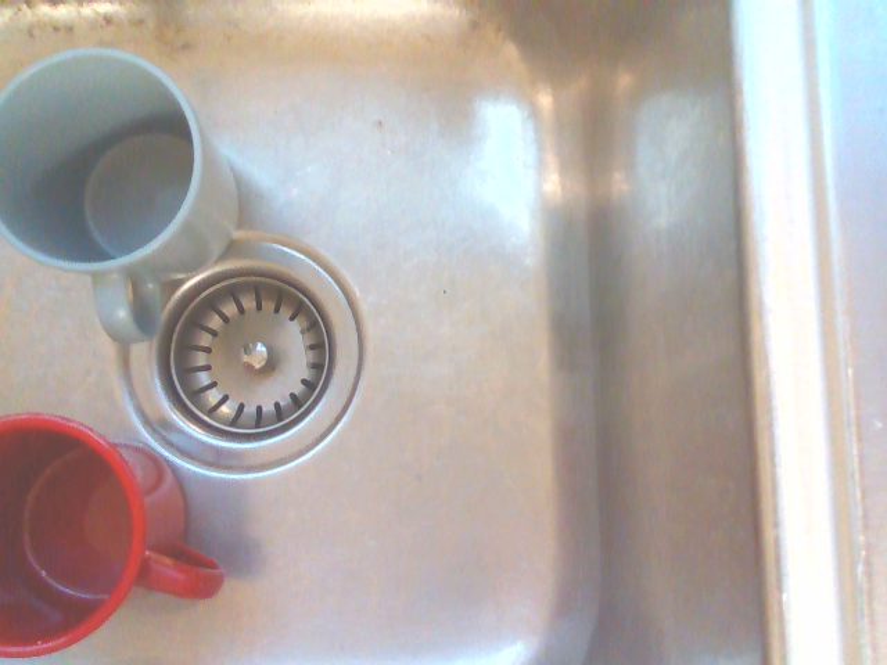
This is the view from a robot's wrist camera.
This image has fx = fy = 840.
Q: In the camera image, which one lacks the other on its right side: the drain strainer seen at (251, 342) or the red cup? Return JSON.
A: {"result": "the drain strainer"}
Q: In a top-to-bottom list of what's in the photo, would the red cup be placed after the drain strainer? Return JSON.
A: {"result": "yes"}
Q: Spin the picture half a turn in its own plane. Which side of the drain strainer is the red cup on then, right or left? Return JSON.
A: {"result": "right"}
